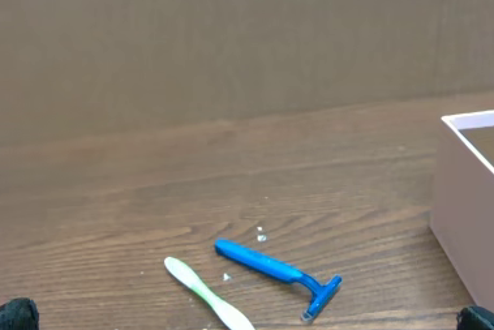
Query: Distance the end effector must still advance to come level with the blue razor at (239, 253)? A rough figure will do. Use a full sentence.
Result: Measured along the approach axis, the fingertips are short of the blue razor at (239, 253) by 21 centimeters.
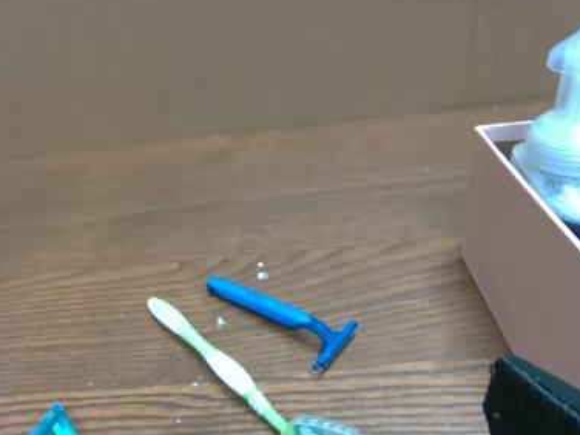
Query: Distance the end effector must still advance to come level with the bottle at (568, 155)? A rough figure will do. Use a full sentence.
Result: Measured along the approach axis, the fingertips are short of the bottle at (568, 155) by 16 centimeters.
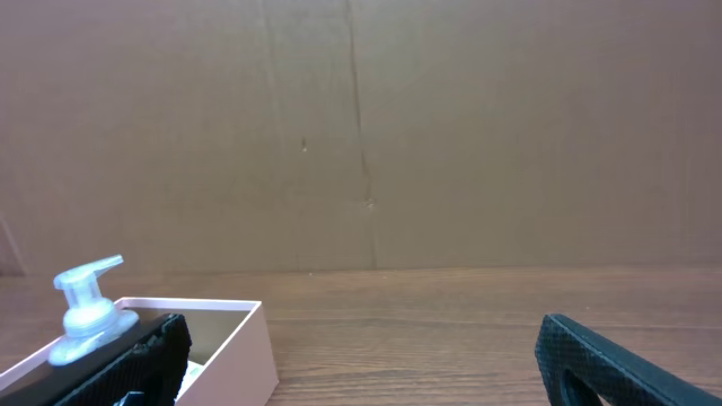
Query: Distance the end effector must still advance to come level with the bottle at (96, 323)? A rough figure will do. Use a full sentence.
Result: Measured along the approach axis, the fingertips are short of the bottle at (96, 323) by 20 centimeters.
